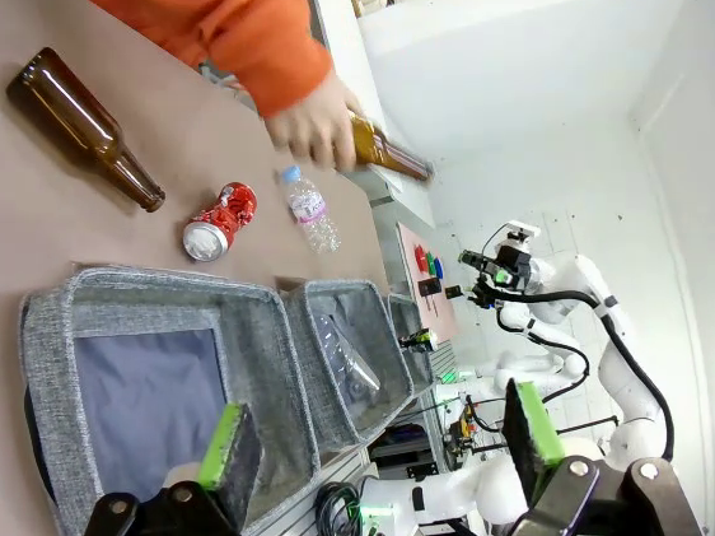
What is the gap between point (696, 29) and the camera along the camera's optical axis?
1.671 m

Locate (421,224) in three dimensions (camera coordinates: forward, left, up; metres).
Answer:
(2.970, -0.416, 0.281)

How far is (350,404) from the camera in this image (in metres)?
0.756

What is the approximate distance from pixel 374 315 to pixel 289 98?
482 millimetres

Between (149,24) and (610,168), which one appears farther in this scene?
(610,168)

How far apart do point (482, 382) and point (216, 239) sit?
1948 mm

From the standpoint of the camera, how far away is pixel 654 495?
76mm

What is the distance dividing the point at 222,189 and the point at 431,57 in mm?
1844

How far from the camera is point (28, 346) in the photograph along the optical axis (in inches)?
9.88

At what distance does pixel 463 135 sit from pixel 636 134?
1.390 metres

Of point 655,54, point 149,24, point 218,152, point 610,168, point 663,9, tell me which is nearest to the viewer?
point 149,24

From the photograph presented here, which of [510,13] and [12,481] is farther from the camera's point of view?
[510,13]

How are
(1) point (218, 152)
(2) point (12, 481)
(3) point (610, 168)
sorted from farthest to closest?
(3) point (610, 168), (1) point (218, 152), (2) point (12, 481)

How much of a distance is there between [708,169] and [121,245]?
292.5 cm

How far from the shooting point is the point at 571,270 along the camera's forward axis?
3.197 ft

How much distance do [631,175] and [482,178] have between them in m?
1.176

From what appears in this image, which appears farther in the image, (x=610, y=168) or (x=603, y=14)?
(x=610, y=168)

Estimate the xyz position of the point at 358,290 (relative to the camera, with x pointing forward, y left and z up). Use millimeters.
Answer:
(832, -1, -41)

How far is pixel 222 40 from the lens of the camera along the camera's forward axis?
1.274ft

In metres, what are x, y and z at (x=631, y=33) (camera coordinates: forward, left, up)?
(1.882, -1.414, 1.225)

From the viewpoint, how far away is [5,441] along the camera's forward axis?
0.238m

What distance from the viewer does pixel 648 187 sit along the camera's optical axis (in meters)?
2.945

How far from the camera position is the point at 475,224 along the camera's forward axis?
3.498 metres
